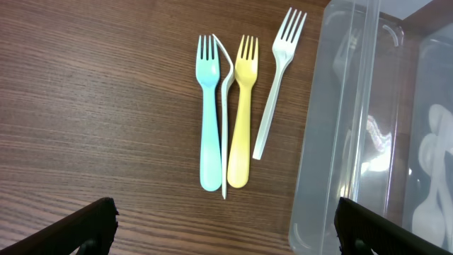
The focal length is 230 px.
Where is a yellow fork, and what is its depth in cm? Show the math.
Location: (245, 66)
Edge pixels: (237, 188), (248, 36)
Size in the image = √((248 - 237)² + (188 - 36)²) = 152 px
True size ≈ 16.5 cm
Depth = focal length · true size / size in the image = 230 · 16.5 / 152 = 25.0 cm
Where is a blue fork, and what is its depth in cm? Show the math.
Location: (208, 63)
Edge pixels: (207, 47), (210, 190)
Size in the image = √((210 - 207)² + (190 - 47)²) = 143 px
True size ≈ 15.1 cm
Depth = focal length · true size / size in the image = 230 · 15.1 / 143 = 24.3 cm
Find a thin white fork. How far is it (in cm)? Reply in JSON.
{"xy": [285, 42], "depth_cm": 26.0}
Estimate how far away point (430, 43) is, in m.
0.297
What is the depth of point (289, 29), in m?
0.267
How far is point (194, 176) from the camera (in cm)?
23.2
